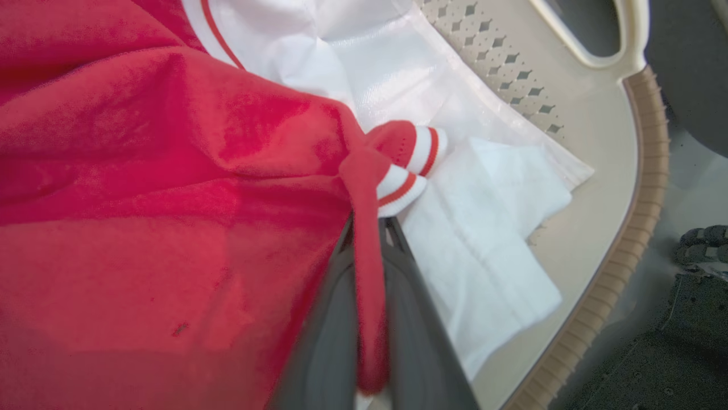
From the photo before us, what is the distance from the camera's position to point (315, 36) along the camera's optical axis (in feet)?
0.557

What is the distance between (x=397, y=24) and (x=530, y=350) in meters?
0.206

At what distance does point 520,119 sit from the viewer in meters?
0.180

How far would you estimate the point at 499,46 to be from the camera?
0.167 m

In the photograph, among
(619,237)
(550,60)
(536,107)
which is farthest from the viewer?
(536,107)

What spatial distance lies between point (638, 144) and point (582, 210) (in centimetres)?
4.1

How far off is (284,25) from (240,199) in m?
0.099

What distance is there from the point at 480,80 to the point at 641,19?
0.090m

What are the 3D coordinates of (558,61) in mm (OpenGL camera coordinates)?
(105, 73, -147)

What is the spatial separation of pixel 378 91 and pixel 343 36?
0.044m

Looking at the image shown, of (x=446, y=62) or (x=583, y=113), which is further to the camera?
(x=446, y=62)

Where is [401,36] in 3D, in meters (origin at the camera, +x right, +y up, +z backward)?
(0.025, 0.110, -0.191)

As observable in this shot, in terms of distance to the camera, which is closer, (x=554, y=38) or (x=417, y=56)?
(x=554, y=38)

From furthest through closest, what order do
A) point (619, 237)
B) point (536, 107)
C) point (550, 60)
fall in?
point (536, 107)
point (550, 60)
point (619, 237)

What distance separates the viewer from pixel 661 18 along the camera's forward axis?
0.774 ft

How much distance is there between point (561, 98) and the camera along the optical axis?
15.8 centimetres

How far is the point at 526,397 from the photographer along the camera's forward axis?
0.375 feet

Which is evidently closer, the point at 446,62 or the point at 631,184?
the point at 631,184

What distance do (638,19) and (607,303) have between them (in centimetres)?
12.2

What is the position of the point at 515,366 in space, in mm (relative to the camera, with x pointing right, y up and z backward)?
(69, -78, -124)

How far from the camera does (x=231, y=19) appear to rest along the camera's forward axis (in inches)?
5.26

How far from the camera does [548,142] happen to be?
6.69 inches

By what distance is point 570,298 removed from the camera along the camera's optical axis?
127 millimetres
